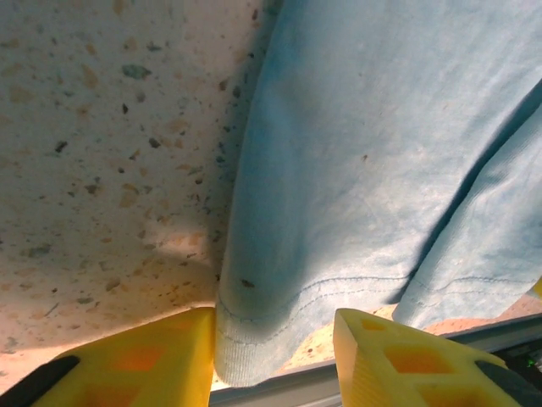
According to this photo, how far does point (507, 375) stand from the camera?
59mm

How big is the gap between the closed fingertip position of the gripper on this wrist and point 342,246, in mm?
31

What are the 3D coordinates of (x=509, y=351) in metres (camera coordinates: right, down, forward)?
(0.242, 0.150, 0.331)

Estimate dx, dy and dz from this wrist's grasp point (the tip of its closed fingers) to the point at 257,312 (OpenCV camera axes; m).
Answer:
(-0.005, -0.006, -0.007)

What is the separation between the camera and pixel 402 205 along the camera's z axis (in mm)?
104

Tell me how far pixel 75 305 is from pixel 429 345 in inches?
3.26

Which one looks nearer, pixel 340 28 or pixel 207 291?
pixel 340 28

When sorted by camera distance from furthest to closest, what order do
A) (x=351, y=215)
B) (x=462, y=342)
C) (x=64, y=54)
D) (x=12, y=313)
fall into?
1. (x=462, y=342)
2. (x=351, y=215)
3. (x=12, y=313)
4. (x=64, y=54)

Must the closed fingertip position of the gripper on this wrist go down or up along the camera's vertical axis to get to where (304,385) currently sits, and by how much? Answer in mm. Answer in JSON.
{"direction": "down", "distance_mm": 58}

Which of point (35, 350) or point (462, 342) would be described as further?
point (462, 342)

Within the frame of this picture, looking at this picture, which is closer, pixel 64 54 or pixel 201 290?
pixel 64 54

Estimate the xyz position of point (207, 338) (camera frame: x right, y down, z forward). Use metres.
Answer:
(-0.016, 0.034, 0.083)

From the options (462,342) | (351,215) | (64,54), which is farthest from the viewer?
(462,342)

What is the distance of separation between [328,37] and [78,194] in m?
0.060

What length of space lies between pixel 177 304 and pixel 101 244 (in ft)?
0.104

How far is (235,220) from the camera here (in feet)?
0.258

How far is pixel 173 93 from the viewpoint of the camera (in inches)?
2.46

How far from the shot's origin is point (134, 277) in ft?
0.274

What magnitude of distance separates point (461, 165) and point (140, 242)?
3.92 inches

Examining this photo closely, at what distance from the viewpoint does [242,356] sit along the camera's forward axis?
9.1 cm

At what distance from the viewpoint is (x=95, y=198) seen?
0.222 ft

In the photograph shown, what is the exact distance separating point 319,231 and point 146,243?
0.150 ft

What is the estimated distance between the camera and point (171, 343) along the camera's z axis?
7.0cm

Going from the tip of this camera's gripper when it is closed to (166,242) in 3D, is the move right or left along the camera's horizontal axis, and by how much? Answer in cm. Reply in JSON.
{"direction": "left", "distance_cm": 2.7}

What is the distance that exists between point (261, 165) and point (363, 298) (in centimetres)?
7.7

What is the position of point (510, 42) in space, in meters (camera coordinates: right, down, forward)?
(0.067, -0.045, 0.091)

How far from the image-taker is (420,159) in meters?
0.097
